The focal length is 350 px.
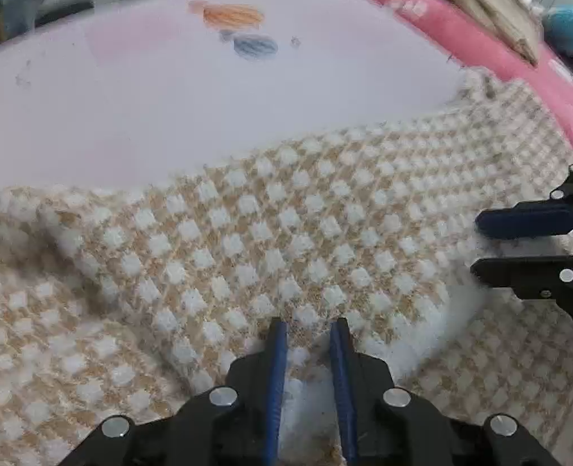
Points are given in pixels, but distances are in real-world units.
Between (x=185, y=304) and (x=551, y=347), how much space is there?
17.2 centimetres

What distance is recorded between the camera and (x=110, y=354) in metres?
0.103

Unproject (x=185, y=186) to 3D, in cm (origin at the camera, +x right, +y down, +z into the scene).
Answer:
(-4.0, -1.9, 13.2)

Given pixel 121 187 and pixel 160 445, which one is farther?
pixel 121 187

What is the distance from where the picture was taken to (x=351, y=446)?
67 millimetres

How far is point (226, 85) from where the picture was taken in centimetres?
24.3

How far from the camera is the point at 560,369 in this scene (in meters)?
0.125

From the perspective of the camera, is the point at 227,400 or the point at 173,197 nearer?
the point at 227,400

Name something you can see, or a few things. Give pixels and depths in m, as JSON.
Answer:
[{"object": "tan-and-white checked blanket", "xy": [246, 231], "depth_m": 0.128}]

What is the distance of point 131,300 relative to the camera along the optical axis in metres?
0.109

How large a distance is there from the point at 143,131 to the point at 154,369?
0.155 metres

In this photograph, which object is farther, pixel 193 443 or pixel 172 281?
pixel 172 281

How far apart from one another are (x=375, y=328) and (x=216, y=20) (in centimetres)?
33.6

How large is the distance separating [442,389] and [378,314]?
40mm

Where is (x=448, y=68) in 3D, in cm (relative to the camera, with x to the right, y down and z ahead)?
(16.3, -17.0, 30.0)

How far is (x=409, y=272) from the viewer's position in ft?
0.441

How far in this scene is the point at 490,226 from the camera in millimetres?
155

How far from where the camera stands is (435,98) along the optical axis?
27.1cm
